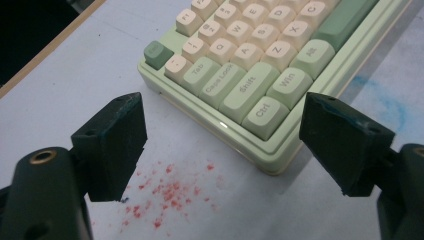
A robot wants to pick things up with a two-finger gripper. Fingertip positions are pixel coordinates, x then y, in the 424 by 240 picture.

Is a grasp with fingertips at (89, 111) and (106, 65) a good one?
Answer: No

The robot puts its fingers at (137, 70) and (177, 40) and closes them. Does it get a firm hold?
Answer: Yes

